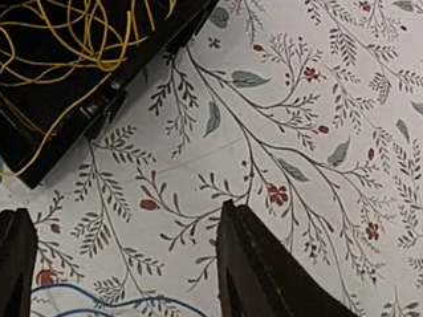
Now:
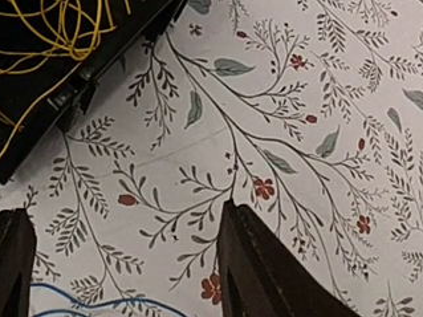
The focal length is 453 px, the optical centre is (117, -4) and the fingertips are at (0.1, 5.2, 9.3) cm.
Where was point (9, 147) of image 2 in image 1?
[41, 154]
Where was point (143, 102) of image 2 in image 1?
[165, 112]
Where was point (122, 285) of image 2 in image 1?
[143, 286]
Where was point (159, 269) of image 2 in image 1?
[178, 271]
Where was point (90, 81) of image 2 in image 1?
[120, 92]
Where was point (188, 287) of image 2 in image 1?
[205, 288]
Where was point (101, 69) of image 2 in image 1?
[129, 80]
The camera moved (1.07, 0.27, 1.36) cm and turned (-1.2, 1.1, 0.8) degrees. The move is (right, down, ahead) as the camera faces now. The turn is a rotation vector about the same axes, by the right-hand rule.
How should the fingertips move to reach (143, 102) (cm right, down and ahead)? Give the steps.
In image 1: (165, 112)
Lens distortion: small
With the camera's turn undone = (165, 112) rotated by (1.2, -1.1, -0.8) degrees = (158, 101)
Parallax in x = 158 − 143 = 15 px
Pixels from centre = 158 − 117 = 41 px
Depth = (focal length × move right − pixels from centre × move ahead) ÷ parallax = (453 × 1.07 − 41 × 1.36) ÷ 15 = (484.71 − 55.76) ÷ 15 = 428.95 ÷ 15 = 28.6 cm
Right of the camera = (x − centre x) × depth ÷ focal length = (143 − 117) × 28.6 ÷ 453 = 1.6 cm
Down from the camera = (y − centre y) × depth ÷ focal length = (102 − (-4)) × 28.6 ÷ 453 = 6.7 cm
From the fingertips = (right, down, depth) − fingertips = (1.6, 6.7, 28.6) − (0.1, 5.2, 9.3) = (1.5, 1.5, 19.3) cm
Is that point where the fingertips would close? no
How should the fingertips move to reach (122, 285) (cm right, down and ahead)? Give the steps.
In image 1: (143, 286)
Lens distortion: too large to triangulate
Depth ≈ 22.6 cm
Right of the camera ≈ 0.3 cm
Down from the camera ≈ 16.8 cm
From the fingertips = (right, down, depth) − fingertips = (0.3, 16.8, 22.6) − (0.1, 5.2, 9.3) = (0.2, 11.6, 13.3) cm
Is that point where the fingertips would close? no
